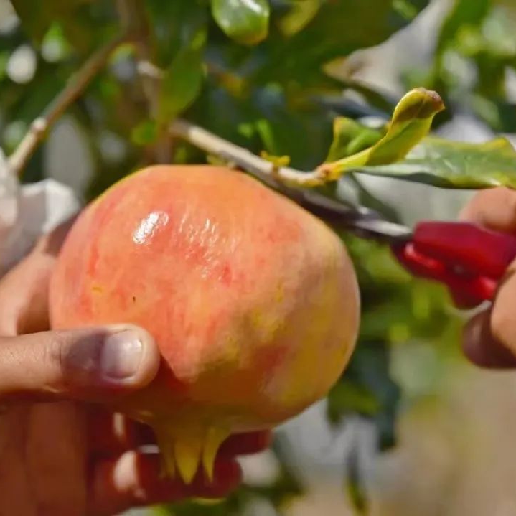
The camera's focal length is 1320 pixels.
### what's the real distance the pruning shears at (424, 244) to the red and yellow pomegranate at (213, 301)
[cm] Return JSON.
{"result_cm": 9.0}

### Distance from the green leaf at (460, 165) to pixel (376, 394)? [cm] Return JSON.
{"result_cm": 16.6}

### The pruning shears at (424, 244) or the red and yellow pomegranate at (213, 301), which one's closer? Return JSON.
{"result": "red and yellow pomegranate"}

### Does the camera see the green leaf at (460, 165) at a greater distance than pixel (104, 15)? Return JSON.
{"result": false}

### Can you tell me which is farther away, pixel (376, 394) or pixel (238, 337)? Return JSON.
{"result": "pixel (376, 394)"}

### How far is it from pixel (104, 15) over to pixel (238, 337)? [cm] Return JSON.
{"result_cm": 21.3}

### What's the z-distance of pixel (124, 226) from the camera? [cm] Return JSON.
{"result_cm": 38.4}

